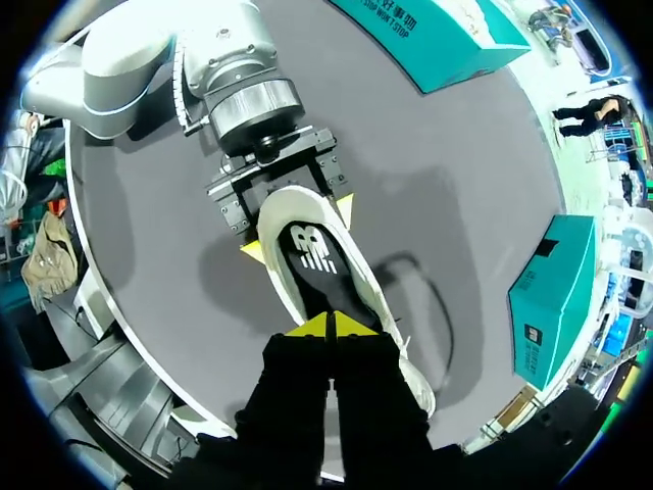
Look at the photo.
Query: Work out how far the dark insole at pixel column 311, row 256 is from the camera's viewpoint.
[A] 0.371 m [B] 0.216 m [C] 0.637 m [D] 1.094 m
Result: B
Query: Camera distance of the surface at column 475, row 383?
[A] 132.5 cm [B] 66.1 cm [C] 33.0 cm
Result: C
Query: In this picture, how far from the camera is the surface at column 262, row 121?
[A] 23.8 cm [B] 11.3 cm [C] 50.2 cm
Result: B
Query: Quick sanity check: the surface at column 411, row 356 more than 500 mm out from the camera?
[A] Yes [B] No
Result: B
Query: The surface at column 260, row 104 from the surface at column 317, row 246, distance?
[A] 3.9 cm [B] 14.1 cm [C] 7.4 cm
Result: B
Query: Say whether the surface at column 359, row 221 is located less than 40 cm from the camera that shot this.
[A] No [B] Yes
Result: B
